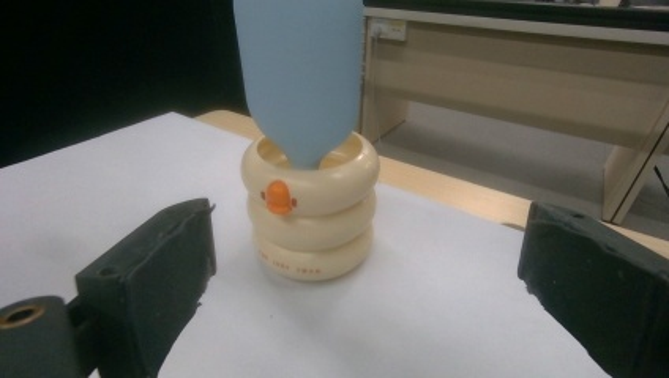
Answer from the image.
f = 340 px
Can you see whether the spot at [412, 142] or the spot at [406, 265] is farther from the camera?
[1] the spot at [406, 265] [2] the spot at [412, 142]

[2]

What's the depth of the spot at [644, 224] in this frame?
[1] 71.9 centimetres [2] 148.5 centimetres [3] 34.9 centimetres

[2]

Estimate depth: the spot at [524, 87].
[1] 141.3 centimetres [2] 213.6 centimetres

[1]

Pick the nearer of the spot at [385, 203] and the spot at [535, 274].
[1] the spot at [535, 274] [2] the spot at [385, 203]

[1]

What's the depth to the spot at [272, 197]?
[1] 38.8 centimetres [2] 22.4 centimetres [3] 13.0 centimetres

[2]

